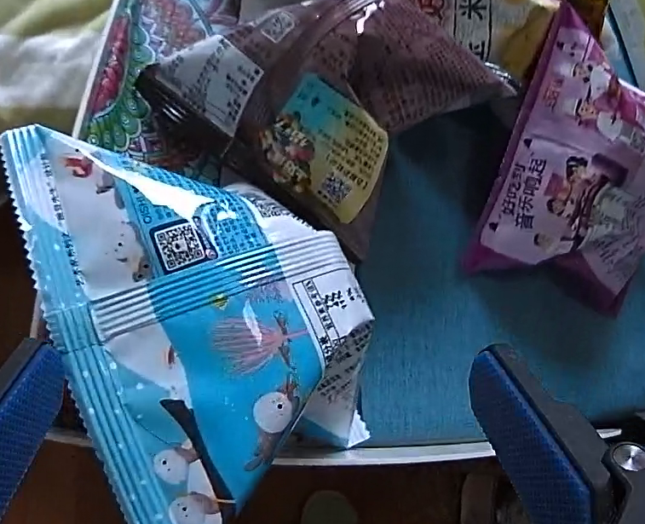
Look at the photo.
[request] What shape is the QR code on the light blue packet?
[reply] Square
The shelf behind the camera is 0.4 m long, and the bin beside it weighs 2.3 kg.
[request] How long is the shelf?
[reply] 0.4 m
[request] Can you estimate how far the blue-and-white snowman packet at (185, 312) is from the spot at (577, 184) in mm? No need to be exact. Digits only.
[reply] 191
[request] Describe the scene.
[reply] Several shiny packets with printed Chinese text lie on and around a teal surface, including a light blue one, a brownish-purple one and a pink-purple one. A colourful patterned item is partly visible at the upper left. Two dark gripper fingers with blue textured pads reach in from the lower left and right.
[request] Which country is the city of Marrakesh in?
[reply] Morocco
